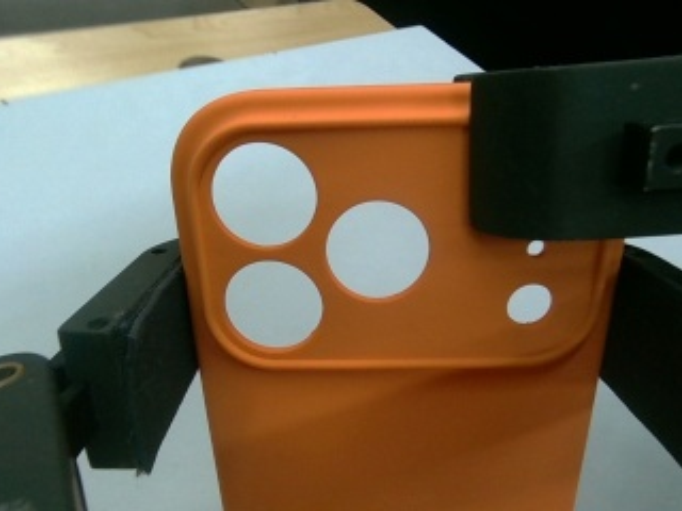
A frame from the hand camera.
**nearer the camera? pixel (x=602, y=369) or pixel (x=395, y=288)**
Should be pixel (x=602, y=369).

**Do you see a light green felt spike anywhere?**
No.

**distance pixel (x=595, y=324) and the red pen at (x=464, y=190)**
This photo doesn't show any red pen.

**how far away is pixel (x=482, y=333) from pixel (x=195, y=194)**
Roughly 5.0 cm.

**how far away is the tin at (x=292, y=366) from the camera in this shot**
No tin in view, so I can't say.

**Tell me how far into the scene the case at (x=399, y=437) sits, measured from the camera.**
8.3 cm, roughly.

